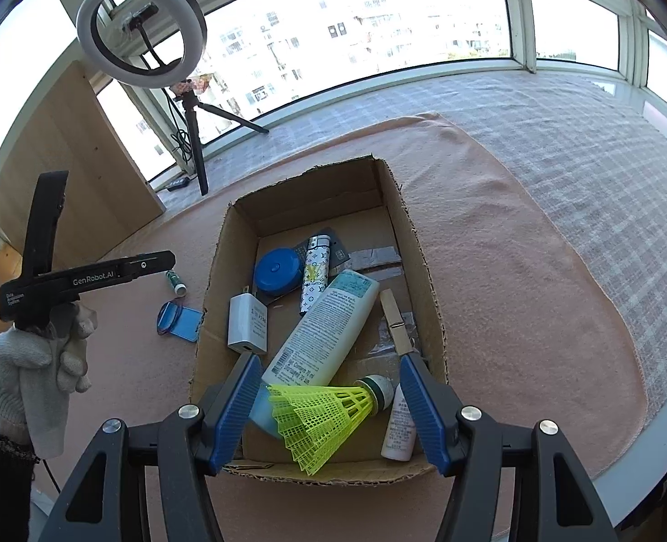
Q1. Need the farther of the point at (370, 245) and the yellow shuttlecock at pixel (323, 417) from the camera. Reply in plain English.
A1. In terms of distance to the camera, between the point at (370, 245) and the yellow shuttlecock at pixel (323, 417) the larger belongs to the point at (370, 245).

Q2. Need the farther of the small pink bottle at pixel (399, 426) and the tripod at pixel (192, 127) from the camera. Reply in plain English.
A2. In terms of distance to the camera, between the small pink bottle at pixel (399, 426) and the tripod at pixel (192, 127) the larger belongs to the tripod.

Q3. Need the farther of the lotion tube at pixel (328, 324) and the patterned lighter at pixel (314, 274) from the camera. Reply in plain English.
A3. In terms of distance to the camera, between the lotion tube at pixel (328, 324) and the patterned lighter at pixel (314, 274) the larger belongs to the patterned lighter.

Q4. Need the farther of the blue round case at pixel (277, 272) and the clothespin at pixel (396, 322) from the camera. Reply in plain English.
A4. In terms of distance to the camera, between the blue round case at pixel (277, 272) and the clothespin at pixel (396, 322) the larger belongs to the blue round case.

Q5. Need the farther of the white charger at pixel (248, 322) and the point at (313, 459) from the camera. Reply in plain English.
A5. In terms of distance to the camera, between the white charger at pixel (248, 322) and the point at (313, 459) the larger belongs to the white charger at pixel (248, 322).

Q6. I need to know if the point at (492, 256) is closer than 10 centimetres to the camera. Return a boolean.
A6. False

